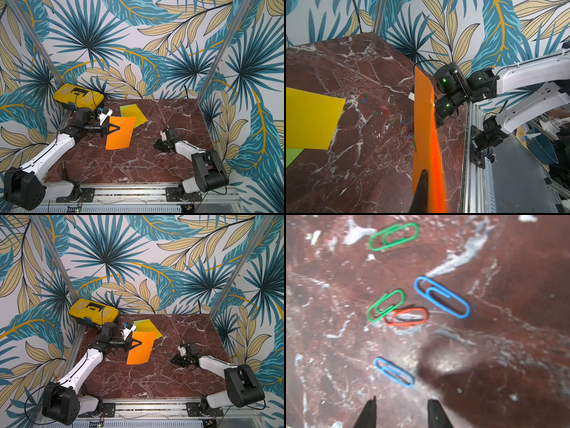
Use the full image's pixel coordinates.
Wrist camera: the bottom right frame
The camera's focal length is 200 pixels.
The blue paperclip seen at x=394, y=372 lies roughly 2.4 centimeters from the fingertips.
